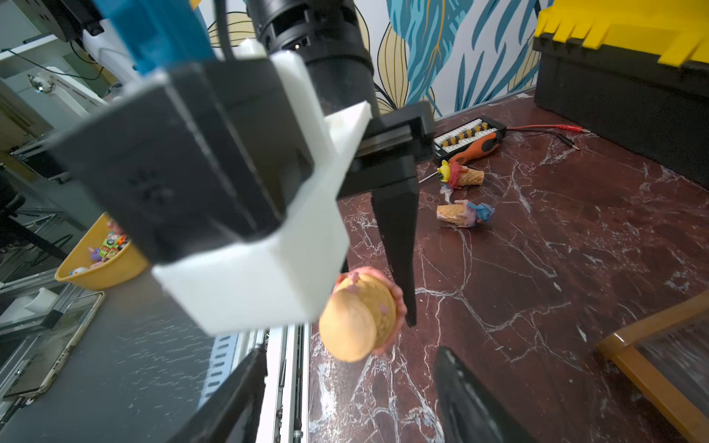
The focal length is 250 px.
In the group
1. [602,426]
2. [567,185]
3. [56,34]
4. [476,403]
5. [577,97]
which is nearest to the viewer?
[476,403]

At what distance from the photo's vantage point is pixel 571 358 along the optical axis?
0.242 m

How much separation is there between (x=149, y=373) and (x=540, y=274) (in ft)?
1.797

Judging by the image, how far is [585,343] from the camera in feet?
0.807

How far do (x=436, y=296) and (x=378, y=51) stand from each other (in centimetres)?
51.2

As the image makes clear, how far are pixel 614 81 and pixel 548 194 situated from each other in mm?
172

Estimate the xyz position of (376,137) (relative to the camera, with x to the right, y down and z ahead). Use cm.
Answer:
(1.2, -3.3, 11.0)

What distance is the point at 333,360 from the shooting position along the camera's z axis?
0.307 meters

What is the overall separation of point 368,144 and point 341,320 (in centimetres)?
7.0

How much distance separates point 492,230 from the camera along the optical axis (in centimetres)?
35.8

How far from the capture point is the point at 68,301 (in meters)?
0.532

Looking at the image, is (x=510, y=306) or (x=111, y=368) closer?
(x=510, y=306)

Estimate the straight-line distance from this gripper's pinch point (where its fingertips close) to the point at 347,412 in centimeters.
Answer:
22.4

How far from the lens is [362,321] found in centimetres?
8.8

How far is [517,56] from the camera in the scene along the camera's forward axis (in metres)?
0.601

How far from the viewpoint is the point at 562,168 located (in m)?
0.394

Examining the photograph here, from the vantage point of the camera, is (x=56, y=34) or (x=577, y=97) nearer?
(x=56, y=34)

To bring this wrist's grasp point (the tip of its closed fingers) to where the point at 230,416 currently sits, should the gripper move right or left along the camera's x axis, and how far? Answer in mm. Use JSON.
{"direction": "left", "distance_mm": 33}

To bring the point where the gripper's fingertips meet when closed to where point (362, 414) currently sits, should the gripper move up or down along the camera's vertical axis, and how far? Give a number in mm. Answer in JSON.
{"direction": "down", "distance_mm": 142}

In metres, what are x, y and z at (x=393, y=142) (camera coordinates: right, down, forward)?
(0.020, -0.031, 0.109)

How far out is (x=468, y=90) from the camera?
0.641 metres

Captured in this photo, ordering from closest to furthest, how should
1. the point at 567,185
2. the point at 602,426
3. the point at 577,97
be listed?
the point at 602,426
the point at 567,185
the point at 577,97

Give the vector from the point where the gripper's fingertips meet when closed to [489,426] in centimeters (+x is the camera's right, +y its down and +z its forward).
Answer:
(3.4, -0.3, -3.5)

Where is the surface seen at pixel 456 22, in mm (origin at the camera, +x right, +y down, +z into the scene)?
(239, -400, 545)

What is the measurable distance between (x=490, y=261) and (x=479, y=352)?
0.369ft

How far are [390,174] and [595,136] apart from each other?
1.692 ft
